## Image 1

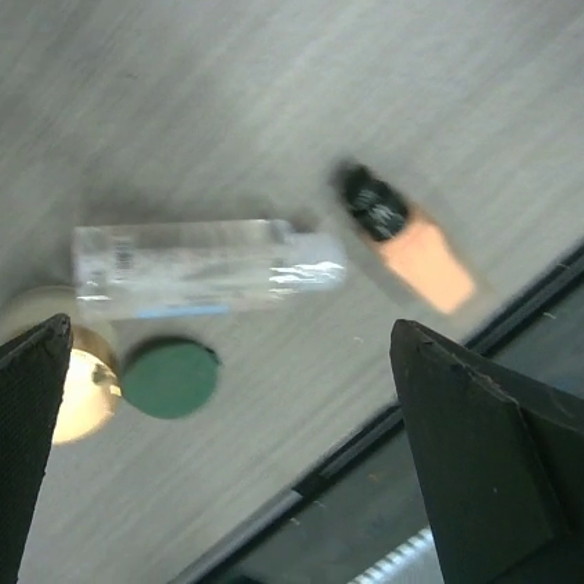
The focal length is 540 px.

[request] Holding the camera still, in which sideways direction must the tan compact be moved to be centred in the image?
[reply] left
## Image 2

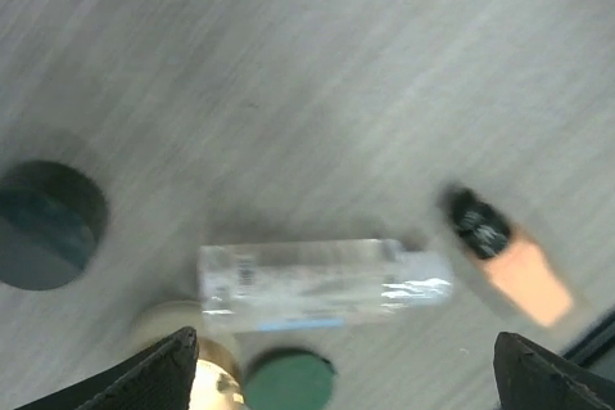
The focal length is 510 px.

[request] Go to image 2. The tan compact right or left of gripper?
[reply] right
